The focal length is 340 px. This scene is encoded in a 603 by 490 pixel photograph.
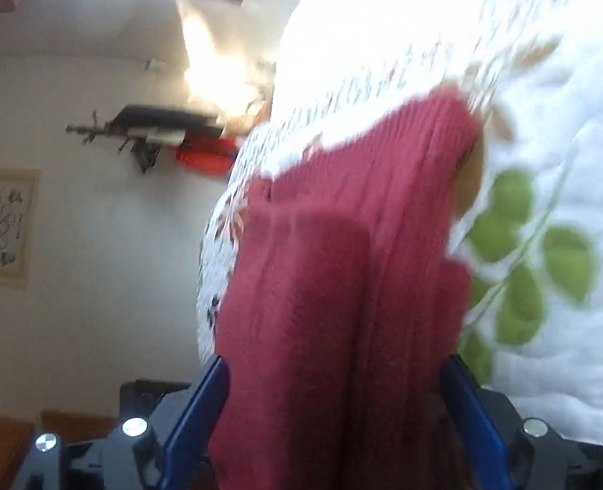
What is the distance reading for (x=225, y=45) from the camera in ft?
7.503

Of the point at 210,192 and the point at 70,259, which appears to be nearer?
the point at 70,259

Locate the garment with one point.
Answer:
(344, 327)

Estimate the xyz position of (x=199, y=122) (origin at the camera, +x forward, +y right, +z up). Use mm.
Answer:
(2264, -751, 895)

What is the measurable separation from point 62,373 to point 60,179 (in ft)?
4.863

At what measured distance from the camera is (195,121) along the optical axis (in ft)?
7.377

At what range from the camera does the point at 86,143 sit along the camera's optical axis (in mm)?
2215

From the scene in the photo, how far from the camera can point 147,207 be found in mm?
2488

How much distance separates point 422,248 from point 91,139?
274.3 cm

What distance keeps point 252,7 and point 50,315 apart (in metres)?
2.615

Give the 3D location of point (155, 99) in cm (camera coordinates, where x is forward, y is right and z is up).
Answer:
(248.9, -125.6, 124.4)

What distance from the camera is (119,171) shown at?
2365mm

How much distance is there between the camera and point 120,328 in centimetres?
232.7

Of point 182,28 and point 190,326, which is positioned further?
point 190,326

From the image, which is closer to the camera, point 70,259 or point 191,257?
point 70,259

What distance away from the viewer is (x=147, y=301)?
8.074 feet

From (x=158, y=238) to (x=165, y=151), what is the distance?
2.330 feet

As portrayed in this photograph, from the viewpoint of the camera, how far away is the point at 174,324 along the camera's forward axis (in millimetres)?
2551
